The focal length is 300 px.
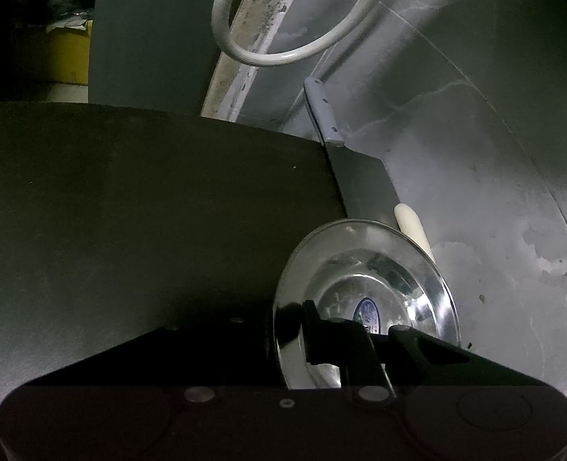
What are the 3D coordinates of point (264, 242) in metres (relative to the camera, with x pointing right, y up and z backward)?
(-0.013, -0.008, -0.203)

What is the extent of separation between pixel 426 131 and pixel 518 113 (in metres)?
0.105

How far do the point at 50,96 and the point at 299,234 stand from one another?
5.004 feet

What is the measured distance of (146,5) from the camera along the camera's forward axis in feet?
1.819

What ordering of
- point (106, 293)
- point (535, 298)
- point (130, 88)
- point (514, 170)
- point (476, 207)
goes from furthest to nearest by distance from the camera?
point (130, 88), point (476, 207), point (514, 170), point (535, 298), point (106, 293)

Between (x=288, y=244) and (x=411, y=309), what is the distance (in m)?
0.106

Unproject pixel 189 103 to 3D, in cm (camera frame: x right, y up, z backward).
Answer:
(-31.4, 42.4, -89.2)

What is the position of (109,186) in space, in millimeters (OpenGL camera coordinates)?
(-116, 29, -171)

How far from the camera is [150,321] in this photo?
0.473 feet

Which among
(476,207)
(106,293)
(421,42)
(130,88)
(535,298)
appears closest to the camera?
(106,293)

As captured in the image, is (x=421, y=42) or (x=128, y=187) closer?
(x=128, y=187)

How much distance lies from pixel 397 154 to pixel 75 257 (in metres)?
0.312

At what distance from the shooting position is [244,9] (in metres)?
0.389

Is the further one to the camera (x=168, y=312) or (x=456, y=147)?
(x=456, y=147)

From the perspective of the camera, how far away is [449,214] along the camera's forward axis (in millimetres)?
243

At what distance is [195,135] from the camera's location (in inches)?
8.87

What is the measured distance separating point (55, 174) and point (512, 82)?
36.4cm

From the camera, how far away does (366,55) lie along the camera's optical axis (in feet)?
1.138

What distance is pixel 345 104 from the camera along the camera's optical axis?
1.272 ft

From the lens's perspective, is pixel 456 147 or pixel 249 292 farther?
pixel 456 147

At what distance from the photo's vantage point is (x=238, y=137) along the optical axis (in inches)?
9.65

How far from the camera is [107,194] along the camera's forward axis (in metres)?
0.167

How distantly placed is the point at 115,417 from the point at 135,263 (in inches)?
4.94
